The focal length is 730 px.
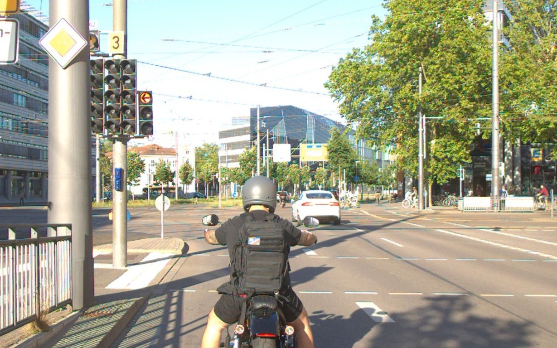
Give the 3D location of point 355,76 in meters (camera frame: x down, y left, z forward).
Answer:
(-8.22, -6.87, 65.30)

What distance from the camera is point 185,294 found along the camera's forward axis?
10.5m

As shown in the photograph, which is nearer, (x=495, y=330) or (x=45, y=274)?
(x=45, y=274)

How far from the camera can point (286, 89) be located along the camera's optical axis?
3076 centimetres

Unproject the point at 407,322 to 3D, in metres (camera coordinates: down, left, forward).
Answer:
(1.67, -1.51, 8.65)

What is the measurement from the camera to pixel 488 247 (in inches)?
795

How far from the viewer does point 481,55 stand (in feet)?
197

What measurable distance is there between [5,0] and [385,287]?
8021 mm

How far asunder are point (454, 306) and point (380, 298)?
1.10 metres

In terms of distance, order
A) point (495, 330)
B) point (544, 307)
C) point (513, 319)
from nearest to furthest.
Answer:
1. point (495, 330)
2. point (513, 319)
3. point (544, 307)

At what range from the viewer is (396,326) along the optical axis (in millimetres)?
8354

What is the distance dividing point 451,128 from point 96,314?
202ft

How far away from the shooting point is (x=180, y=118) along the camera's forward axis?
150 feet

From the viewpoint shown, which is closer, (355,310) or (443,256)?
(355,310)

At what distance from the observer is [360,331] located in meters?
8.09

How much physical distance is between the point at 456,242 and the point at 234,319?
17440 millimetres

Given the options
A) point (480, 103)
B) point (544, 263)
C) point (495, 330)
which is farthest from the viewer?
point (480, 103)

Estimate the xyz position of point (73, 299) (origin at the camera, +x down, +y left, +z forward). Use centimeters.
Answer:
(135, 233, 821)

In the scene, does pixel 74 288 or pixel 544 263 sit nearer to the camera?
pixel 74 288

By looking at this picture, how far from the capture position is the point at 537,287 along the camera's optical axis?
12069 millimetres

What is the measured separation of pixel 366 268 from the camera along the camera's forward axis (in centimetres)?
1455

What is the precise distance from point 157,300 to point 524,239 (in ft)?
54.5

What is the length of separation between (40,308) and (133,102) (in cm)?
736
